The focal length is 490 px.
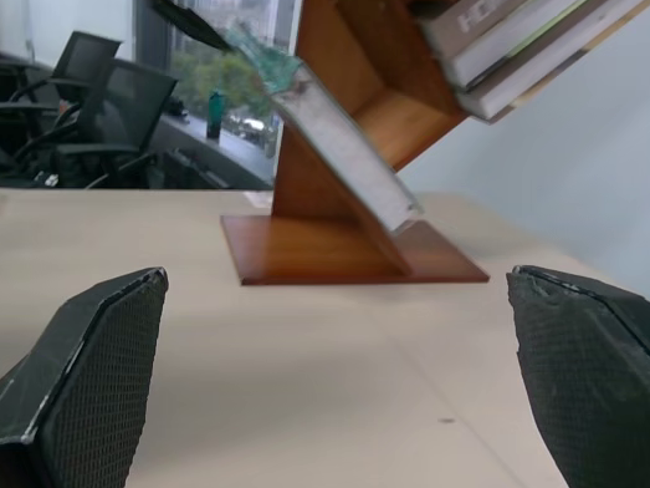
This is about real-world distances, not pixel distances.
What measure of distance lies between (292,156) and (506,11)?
10.89 inches

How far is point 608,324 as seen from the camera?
0.241 ft

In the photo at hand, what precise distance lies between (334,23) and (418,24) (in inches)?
6.62

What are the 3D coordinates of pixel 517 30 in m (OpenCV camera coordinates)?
(0.161, -0.179, 0.418)

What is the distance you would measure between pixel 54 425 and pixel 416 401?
0.32 m

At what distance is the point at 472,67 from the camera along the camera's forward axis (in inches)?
16.85

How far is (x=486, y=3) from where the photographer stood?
0.40m

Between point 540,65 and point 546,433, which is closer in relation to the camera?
point 546,433

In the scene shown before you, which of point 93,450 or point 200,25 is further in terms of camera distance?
point 200,25

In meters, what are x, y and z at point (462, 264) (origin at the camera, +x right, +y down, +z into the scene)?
(0.155, 0.023, 0.565)

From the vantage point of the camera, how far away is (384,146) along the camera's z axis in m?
0.51

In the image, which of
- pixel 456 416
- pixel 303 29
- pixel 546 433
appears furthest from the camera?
pixel 303 29

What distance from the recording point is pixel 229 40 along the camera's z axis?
38.1 centimetres

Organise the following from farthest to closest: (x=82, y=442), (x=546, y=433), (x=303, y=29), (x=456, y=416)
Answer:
(x=303, y=29) > (x=456, y=416) > (x=546, y=433) > (x=82, y=442)

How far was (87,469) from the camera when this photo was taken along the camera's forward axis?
64 millimetres

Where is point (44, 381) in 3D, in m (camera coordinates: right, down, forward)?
(-0.036, 0.018, 0.061)

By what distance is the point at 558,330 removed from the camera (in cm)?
8.4

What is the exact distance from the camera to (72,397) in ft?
0.20

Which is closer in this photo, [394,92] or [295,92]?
[295,92]

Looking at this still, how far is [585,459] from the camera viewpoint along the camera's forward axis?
7.6cm

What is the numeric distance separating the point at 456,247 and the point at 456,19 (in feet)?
0.94

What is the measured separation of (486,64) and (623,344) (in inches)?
16.12

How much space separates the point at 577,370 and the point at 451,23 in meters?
0.39
